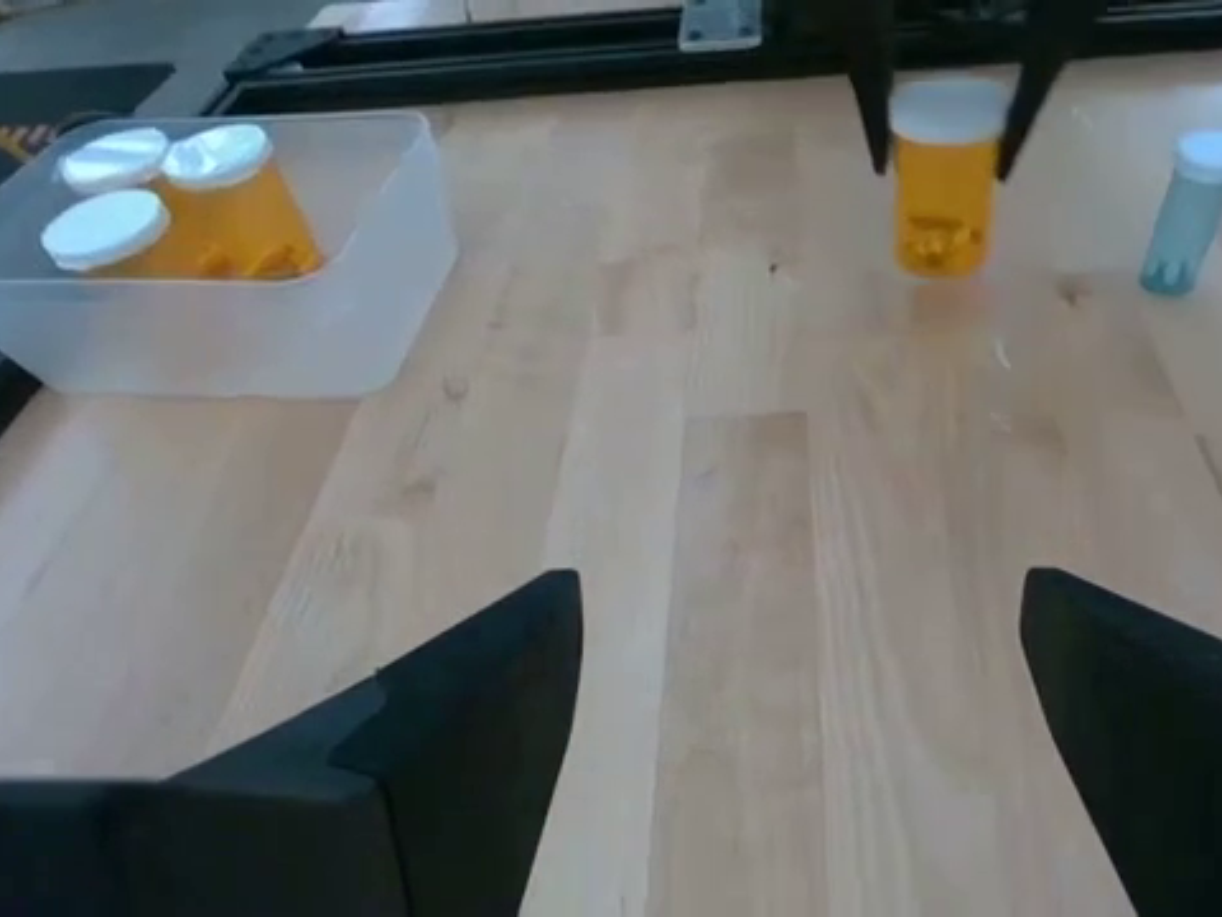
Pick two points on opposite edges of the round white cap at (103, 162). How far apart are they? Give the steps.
True span ≈ 4.6 cm
Edges: (59, 170), (164, 152)
Span in the image = √((164 - 59)² + (170 - 152)²) = 107 px
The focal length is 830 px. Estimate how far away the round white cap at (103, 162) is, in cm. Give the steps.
Distance from the camera = focal length · true span / span in the image = 830 · 4.6 / 107 = 35.7 cm
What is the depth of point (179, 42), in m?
2.803
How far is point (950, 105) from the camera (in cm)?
30.2
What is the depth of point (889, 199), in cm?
40.8
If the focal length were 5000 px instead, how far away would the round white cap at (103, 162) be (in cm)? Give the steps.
Distance from the camera = focal length · true span / span in the image = 5000 · 4.6 / 107 = 215.0 cm
